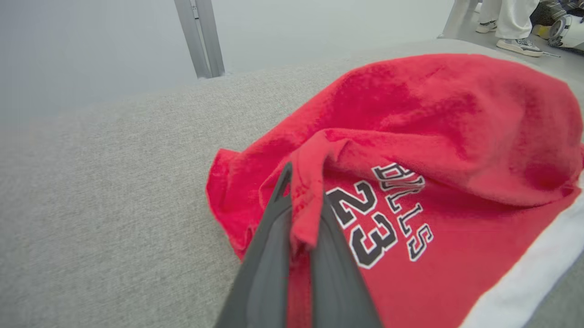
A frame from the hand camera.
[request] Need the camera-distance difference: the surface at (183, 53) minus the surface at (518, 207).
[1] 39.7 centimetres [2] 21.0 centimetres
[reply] [1]
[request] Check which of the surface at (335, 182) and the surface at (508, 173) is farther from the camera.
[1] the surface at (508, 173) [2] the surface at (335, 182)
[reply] [1]
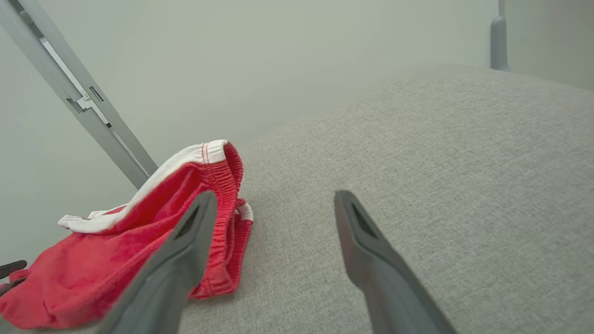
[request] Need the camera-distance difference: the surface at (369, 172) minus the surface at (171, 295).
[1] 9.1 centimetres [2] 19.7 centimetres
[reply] [2]
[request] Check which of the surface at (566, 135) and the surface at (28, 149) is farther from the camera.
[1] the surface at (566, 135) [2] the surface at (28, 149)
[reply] [2]
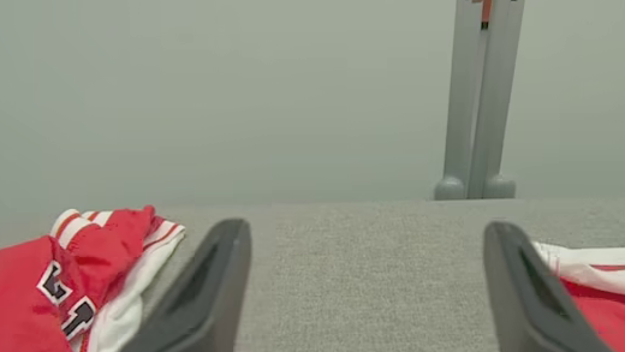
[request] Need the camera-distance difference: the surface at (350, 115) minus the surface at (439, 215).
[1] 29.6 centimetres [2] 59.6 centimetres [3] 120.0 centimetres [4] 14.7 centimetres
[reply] [1]
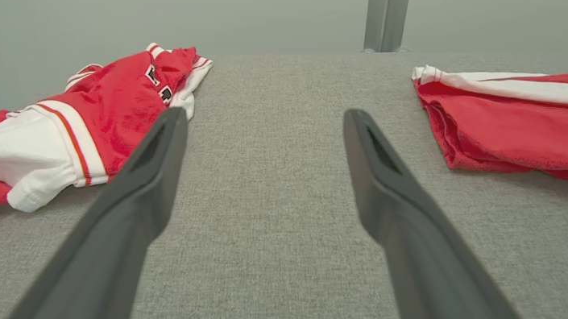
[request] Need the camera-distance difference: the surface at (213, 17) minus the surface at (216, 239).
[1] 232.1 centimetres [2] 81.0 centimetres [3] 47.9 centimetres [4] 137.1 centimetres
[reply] [3]
